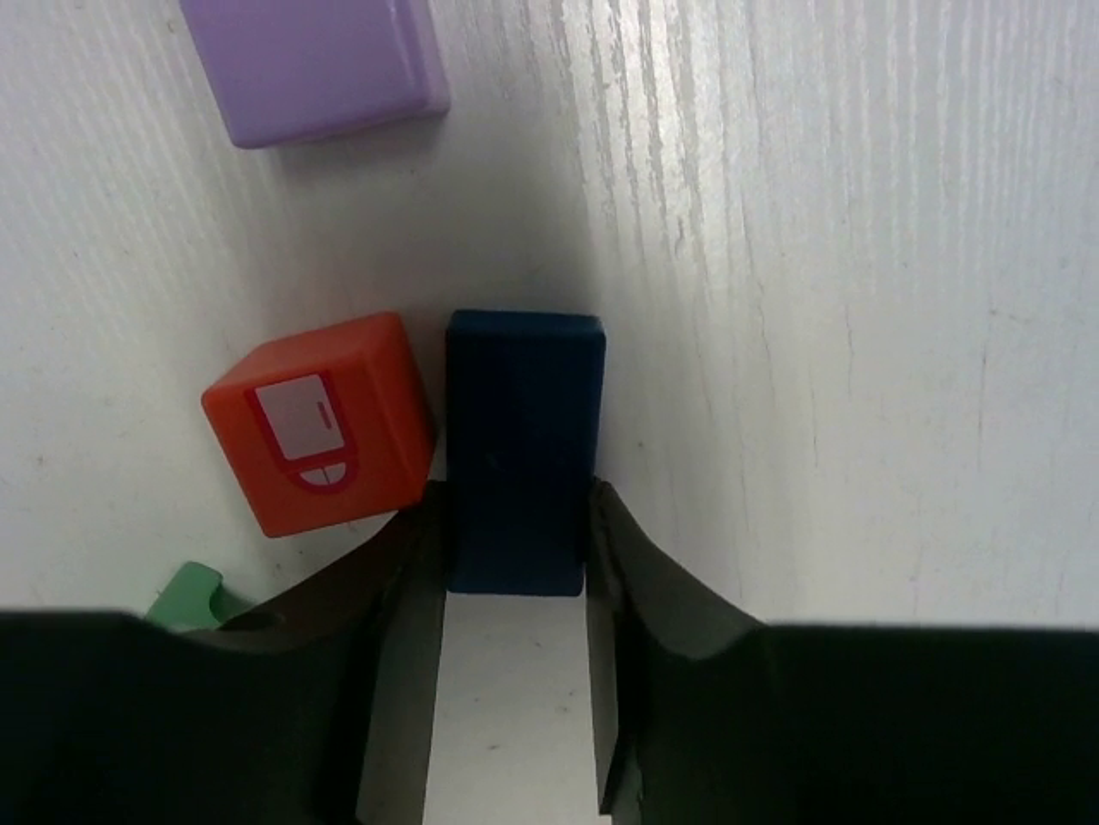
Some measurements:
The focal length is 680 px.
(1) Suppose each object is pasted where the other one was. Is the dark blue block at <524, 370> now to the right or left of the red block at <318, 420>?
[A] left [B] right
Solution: A
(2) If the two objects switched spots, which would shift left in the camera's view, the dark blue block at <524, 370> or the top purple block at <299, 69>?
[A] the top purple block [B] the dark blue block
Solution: B
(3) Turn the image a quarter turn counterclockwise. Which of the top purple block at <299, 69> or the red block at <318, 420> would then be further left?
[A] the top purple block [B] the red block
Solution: A
